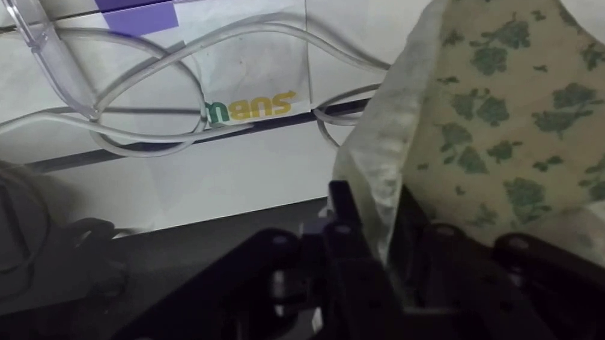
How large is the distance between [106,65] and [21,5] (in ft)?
0.321

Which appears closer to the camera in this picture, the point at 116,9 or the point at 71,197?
the point at 116,9

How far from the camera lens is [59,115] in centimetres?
46.6

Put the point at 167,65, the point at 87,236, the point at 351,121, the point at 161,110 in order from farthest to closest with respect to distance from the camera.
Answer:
the point at 87,236 > the point at 351,121 > the point at 161,110 > the point at 167,65

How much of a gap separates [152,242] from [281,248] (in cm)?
58.7

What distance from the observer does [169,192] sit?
0.592 metres

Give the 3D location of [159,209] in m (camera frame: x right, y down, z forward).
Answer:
(-0.200, 0.055, 0.613)

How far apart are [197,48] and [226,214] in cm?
28.6

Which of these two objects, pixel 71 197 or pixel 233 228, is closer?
pixel 71 197

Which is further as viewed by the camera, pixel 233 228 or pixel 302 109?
pixel 233 228

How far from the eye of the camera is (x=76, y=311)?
2.091 ft

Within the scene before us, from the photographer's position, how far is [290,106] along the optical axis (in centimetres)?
51.1

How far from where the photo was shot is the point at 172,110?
1.623ft

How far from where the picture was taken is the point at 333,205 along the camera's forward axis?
0.151m

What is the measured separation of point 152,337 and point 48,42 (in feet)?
1.266

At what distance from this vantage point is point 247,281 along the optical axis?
0.337ft

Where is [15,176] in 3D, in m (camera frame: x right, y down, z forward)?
(-0.344, 0.008, 0.519)

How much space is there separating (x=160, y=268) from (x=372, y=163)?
585mm

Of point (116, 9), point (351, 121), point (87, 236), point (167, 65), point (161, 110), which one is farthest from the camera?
point (87, 236)

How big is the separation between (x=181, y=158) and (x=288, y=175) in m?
0.149

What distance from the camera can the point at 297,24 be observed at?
1.453 ft

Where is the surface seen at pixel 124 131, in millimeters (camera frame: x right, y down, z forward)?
(-196, -42, 479)

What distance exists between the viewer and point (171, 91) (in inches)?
18.72
